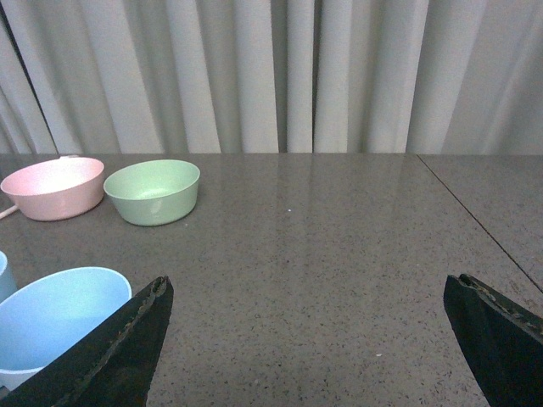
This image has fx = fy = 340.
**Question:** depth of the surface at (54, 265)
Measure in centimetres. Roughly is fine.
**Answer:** About 35 centimetres

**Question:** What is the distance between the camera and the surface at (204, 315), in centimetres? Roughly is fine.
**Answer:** About 29 centimetres

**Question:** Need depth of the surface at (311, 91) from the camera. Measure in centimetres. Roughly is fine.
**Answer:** About 57 centimetres

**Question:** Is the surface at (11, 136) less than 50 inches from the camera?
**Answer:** Yes

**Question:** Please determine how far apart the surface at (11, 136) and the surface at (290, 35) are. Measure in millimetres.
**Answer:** About 534 millimetres

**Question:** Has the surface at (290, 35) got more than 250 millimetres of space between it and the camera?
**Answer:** Yes

